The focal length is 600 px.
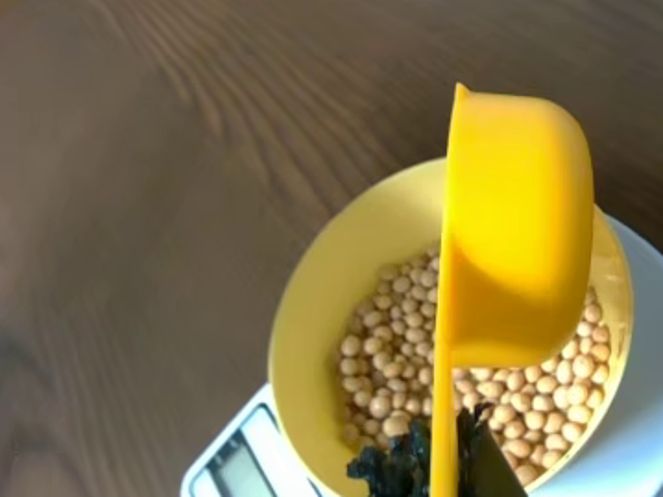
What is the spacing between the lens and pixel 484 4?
0.36m

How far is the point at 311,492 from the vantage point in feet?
0.79

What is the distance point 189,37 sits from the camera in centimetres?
53.0

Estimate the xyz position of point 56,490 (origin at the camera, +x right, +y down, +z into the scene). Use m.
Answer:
(-0.148, 0.133, 0.350)

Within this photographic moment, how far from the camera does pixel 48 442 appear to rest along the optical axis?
1.222 ft

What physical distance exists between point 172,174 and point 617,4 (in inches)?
12.09

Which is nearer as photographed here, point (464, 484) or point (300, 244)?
point (464, 484)

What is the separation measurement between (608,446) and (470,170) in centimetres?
11.9

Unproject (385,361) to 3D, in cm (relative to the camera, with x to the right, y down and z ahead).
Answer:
(2.0, 4.1, 21.8)

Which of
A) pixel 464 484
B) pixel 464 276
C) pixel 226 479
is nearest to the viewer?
pixel 464 484

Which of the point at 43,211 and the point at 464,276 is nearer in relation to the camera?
the point at 464,276

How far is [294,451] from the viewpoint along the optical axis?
184 mm

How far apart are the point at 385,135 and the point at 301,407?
19.7cm

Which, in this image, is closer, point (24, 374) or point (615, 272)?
point (615, 272)

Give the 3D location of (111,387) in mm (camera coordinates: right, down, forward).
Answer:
(-125, 81, 368)

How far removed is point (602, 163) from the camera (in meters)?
0.27

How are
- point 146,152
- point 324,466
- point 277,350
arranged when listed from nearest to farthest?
point 324,466 < point 277,350 < point 146,152

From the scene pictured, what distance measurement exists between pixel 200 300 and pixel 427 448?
293mm

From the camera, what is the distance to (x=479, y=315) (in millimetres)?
108

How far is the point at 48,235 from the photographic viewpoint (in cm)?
48.4

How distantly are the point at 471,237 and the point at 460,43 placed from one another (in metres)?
0.29

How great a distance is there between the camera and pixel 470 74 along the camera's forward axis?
0.34 meters

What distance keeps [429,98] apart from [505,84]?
1.81 inches
